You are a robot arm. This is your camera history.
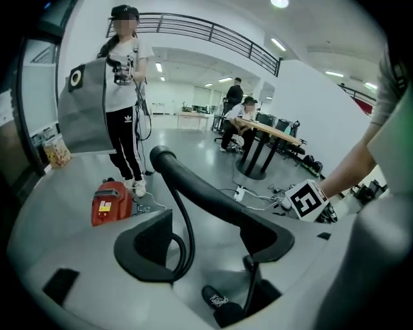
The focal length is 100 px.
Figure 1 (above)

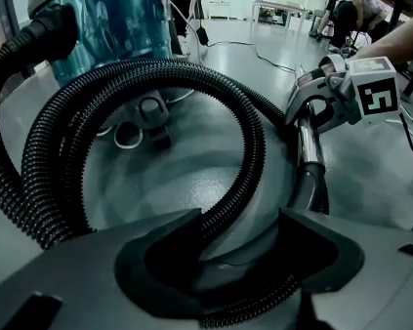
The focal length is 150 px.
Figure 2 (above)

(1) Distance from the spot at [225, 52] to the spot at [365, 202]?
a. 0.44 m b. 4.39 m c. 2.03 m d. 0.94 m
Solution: d
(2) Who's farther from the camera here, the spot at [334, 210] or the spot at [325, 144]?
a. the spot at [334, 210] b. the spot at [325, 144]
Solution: b
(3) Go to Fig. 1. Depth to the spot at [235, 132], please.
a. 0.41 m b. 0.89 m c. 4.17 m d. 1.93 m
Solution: d
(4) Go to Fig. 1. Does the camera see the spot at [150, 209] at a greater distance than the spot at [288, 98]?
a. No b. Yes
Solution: a
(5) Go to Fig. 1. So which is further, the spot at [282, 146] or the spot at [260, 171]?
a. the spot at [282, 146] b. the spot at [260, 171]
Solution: a
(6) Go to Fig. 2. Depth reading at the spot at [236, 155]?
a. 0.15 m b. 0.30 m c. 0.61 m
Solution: b
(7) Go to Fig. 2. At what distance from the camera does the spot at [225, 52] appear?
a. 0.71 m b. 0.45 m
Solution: a
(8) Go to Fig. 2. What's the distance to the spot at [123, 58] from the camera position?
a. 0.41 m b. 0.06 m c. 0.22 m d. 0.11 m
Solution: c
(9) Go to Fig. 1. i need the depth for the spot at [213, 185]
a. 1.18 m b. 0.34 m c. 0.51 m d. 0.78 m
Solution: a
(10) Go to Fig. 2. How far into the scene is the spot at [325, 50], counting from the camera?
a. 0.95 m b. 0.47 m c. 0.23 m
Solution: a
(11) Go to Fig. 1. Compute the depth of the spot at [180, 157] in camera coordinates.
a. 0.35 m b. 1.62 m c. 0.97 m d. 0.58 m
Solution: b
